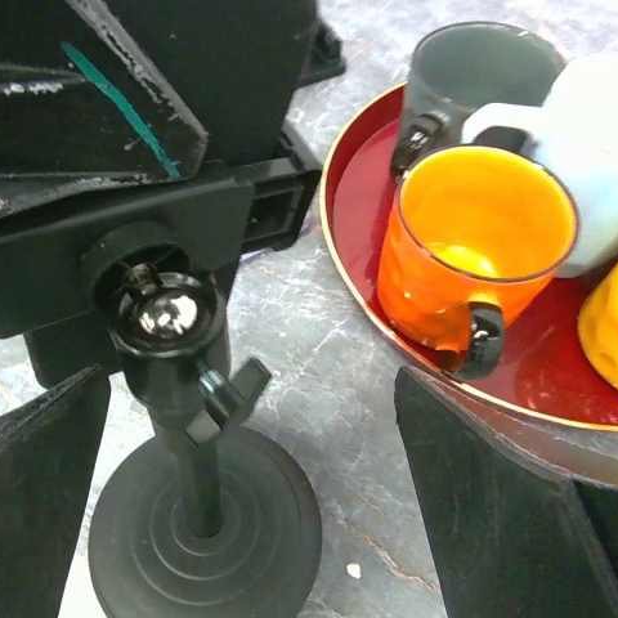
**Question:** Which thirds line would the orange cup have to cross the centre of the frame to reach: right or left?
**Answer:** Left.

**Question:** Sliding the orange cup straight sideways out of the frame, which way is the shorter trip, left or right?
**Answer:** Right.

